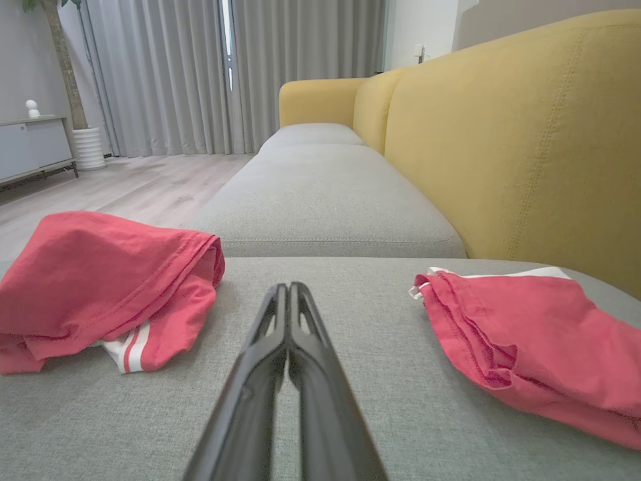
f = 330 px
For pixel 580,151 versus the garment at 97,287, the deeper object is pixel 580,151.
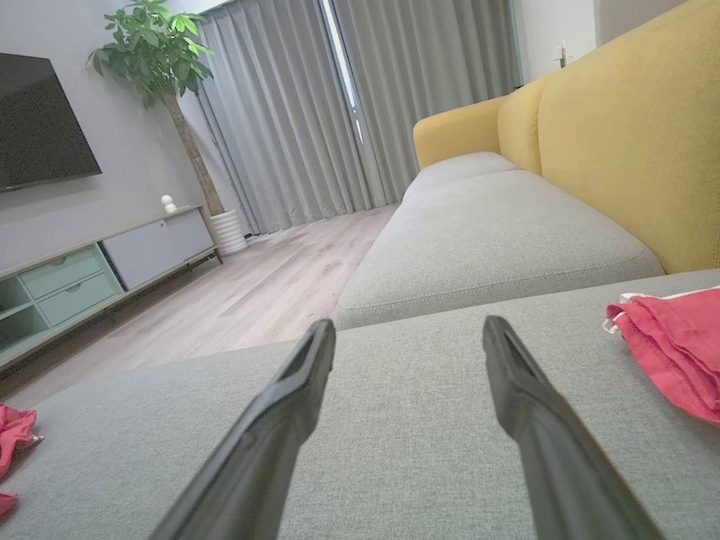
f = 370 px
For the potted plant at 157,45 versus the TV cabinet at 67,278, the deeper object is the potted plant.
